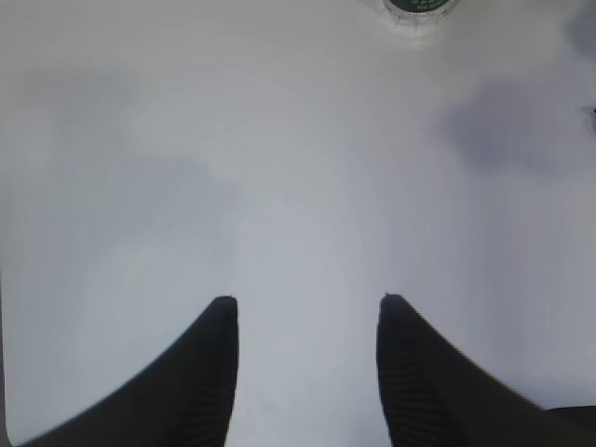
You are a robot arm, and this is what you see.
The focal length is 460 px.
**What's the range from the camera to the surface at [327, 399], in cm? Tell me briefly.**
Estimated at 35.1 cm.

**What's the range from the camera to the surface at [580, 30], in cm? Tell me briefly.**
Estimated at 34.4 cm.

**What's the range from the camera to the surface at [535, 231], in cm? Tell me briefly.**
Estimated at 33.7 cm.

